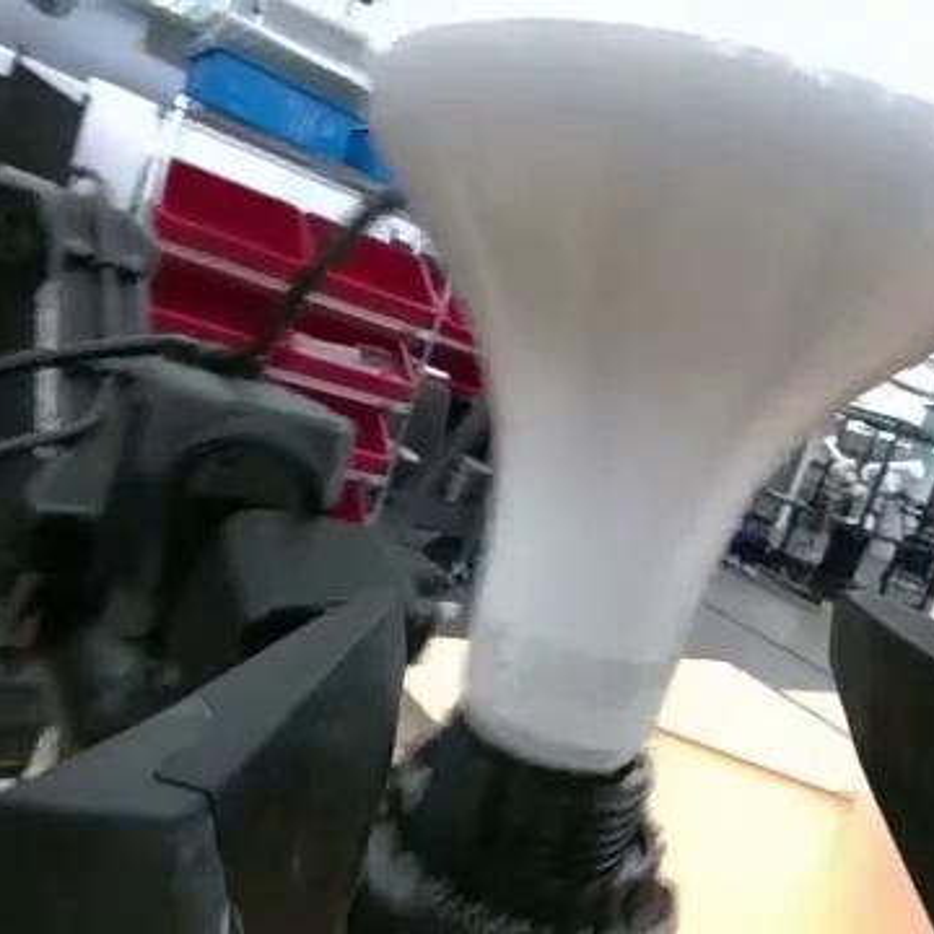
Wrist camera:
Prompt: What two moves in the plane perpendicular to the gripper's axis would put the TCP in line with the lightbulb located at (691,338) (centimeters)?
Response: 0.9 right / 3.4 up

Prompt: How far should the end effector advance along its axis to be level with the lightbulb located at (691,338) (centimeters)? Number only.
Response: 1.2

